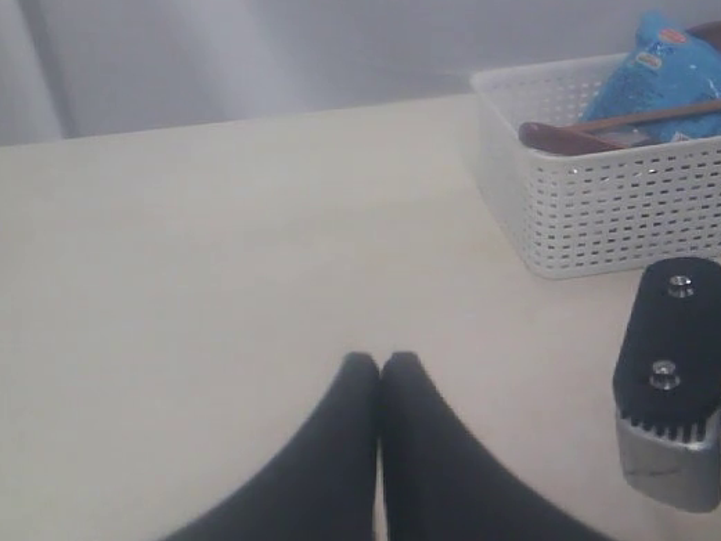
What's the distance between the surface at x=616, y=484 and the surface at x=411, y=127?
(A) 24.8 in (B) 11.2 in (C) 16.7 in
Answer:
C
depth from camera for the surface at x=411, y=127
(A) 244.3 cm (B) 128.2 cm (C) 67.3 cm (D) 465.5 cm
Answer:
C
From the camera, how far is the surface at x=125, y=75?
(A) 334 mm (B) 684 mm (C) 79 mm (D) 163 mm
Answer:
B
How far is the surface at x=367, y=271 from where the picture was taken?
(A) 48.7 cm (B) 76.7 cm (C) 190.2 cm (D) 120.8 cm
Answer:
A
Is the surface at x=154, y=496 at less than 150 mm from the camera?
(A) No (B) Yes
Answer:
A
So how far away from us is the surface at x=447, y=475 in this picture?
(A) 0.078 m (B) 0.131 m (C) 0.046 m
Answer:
A
